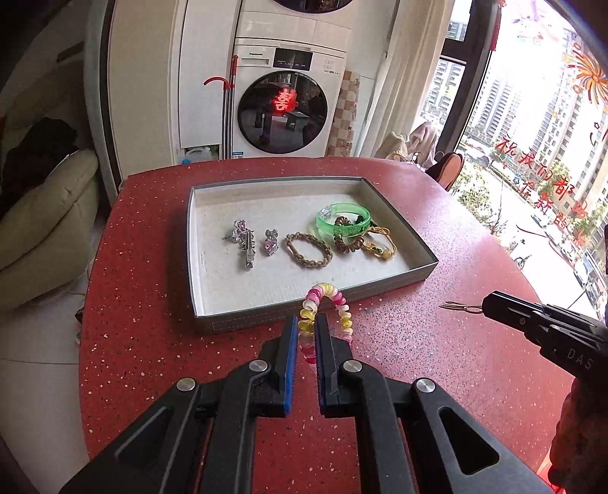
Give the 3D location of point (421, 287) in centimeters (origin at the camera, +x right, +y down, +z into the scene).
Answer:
(15.5, 3.7, 28.8)

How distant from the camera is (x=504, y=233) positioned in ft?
8.721

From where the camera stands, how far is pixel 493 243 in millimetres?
419

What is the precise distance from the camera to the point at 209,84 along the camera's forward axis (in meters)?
0.835

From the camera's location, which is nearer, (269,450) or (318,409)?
(269,450)

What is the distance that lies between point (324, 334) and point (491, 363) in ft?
0.938

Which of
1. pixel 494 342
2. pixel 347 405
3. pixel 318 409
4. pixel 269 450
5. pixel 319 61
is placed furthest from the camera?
pixel 319 61

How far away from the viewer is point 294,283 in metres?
0.256

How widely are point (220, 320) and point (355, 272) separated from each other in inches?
6.61

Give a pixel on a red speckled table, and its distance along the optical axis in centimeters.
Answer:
[437, 243], 36.7 centimeters

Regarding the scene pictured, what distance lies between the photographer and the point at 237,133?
107.5 centimetres

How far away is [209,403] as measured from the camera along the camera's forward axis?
0.064 m

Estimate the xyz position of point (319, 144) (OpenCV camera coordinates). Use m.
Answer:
(0.076, -0.703, 1.304)

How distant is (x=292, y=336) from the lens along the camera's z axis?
0.338ft

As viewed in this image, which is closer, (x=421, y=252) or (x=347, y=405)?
(x=347, y=405)

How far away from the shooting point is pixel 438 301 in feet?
0.911

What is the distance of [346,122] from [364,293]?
1.385 meters

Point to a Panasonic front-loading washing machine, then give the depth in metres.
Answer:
[283,110], 1.070 metres

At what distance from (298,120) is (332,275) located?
3.878 feet
